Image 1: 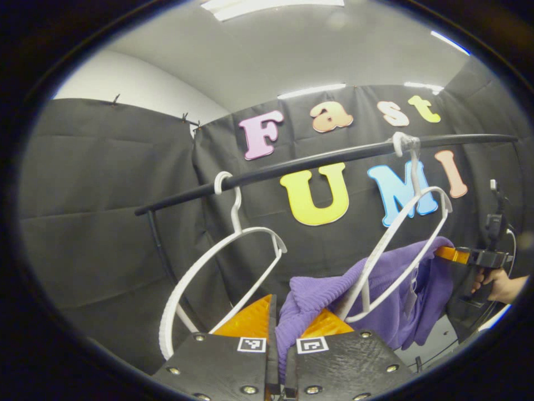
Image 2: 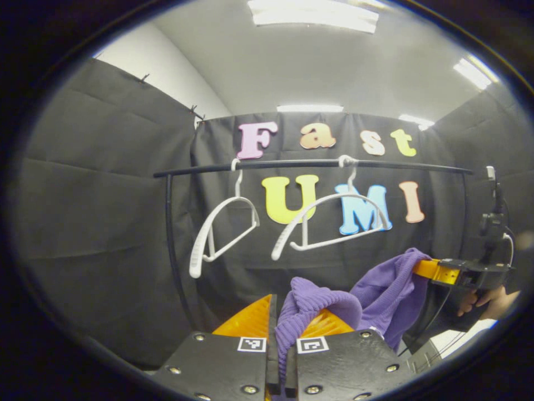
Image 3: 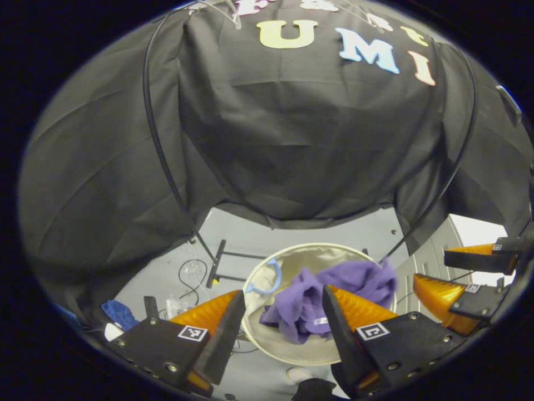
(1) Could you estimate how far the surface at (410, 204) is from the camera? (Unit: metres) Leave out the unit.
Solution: 0.787
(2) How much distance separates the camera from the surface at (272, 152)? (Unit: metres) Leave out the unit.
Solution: 0.734
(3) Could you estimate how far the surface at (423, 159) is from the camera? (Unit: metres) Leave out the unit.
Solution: 0.565
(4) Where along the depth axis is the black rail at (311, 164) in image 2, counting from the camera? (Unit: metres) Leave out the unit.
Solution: 0.377
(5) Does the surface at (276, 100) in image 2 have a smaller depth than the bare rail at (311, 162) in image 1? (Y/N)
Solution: N.
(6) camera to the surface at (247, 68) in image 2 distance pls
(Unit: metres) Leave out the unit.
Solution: 1.687
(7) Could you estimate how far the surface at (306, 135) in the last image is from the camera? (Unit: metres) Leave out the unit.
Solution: 0.650
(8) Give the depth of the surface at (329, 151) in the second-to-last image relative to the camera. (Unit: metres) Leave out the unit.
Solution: 1.064
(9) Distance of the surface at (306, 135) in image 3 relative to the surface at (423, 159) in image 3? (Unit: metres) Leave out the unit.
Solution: 0.579
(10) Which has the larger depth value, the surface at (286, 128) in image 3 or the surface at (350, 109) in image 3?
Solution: surface at (286, 128) in image 3
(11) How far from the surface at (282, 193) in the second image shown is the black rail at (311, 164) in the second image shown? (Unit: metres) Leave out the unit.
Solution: 0.674
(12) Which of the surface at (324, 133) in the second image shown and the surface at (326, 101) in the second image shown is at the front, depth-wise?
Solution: surface at (324, 133) in the second image shown
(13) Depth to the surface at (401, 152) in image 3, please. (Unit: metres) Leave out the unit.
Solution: 0.585
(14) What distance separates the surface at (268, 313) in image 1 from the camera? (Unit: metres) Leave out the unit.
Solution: 0.098
